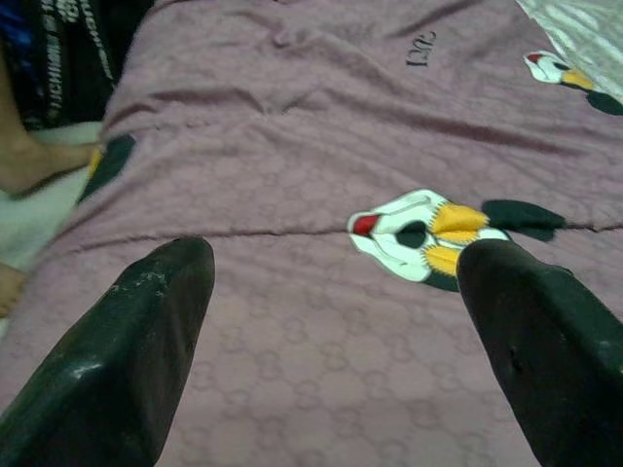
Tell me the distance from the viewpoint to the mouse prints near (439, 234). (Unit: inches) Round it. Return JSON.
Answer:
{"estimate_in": 10}
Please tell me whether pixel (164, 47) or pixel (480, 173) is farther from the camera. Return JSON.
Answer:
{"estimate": "pixel (164, 47)"}
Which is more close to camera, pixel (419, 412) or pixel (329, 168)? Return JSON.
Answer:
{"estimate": "pixel (419, 412)"}
